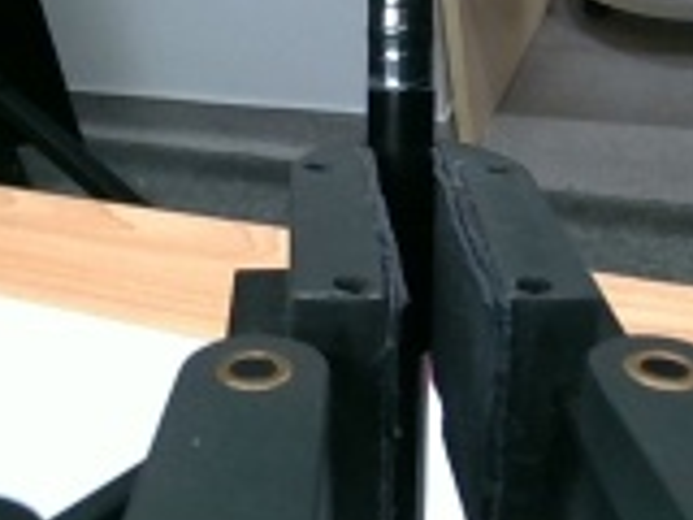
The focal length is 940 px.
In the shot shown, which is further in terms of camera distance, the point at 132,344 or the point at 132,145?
the point at 132,145

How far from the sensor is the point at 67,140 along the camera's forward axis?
1545 mm

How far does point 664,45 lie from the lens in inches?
68.95

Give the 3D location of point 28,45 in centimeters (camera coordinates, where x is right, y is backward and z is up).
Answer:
(-52.6, -150.9, 35.4)

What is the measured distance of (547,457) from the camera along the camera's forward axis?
82mm

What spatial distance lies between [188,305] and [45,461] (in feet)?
0.338

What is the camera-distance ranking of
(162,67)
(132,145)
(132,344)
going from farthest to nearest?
(132,145) → (162,67) → (132,344)

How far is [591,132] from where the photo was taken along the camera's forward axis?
5.139 ft

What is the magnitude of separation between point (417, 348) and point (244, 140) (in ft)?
5.296

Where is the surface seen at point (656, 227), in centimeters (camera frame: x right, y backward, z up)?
(43.9, -135.6, 4.9)

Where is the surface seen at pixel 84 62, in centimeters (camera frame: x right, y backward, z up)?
(-48.5, -169.9, 36.5)

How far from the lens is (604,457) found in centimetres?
7.0

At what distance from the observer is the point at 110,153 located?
5.710 ft

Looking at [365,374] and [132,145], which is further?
[132,145]

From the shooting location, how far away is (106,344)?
380 mm

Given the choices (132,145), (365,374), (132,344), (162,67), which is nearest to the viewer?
(365,374)

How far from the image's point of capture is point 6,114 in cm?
150.1

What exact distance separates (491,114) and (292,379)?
161.7 cm

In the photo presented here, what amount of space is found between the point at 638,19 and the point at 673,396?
1926 mm

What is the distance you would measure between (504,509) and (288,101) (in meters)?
1.538

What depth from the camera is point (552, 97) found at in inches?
65.61

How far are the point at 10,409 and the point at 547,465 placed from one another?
314mm

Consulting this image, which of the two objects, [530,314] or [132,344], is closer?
[530,314]
